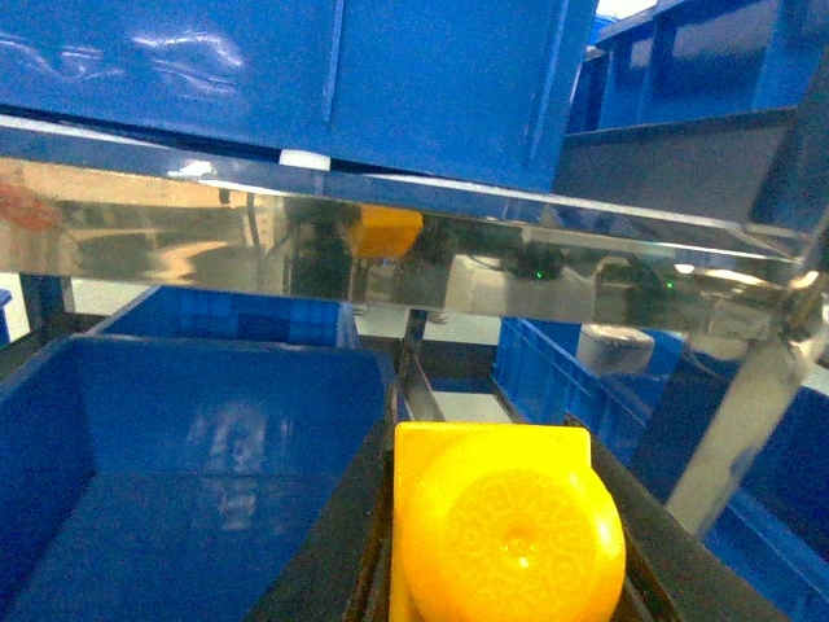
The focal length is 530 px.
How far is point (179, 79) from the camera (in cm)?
23.0
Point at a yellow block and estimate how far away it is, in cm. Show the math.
Position in the image: (505, 525)
Edges: (394, 522), (621, 522)
Span in the image = 621 - 394 = 227 px
Real span ≈ 2.9 cm
Depth = focal length × real span / span in the image = 530 × 2.9 / 227 = 6.8 cm
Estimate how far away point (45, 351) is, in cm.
51.4
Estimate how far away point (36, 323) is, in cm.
93.1
